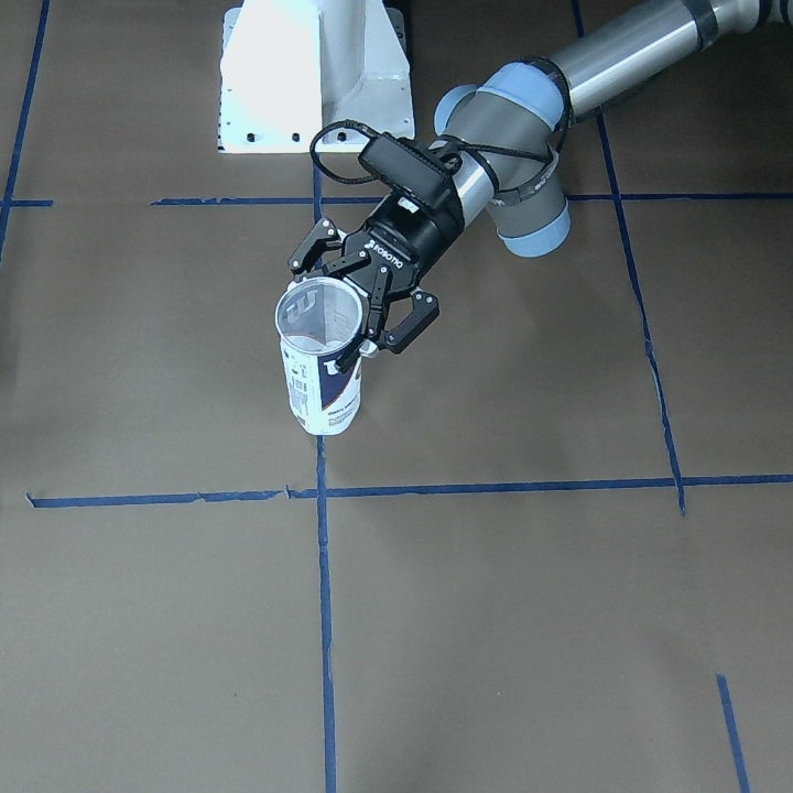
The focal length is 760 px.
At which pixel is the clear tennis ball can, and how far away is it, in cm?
(318, 317), 73.9 cm
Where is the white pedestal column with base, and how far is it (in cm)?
(292, 71), 100.4 cm
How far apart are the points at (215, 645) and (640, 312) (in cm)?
63.8
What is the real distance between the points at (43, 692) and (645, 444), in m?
0.69
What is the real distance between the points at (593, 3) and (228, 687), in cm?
111.0
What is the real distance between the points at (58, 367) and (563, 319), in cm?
60.5
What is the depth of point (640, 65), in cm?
82.6
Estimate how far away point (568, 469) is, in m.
0.85
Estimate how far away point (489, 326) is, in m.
0.93
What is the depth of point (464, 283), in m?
0.96
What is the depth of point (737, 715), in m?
0.76
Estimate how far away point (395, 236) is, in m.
0.67
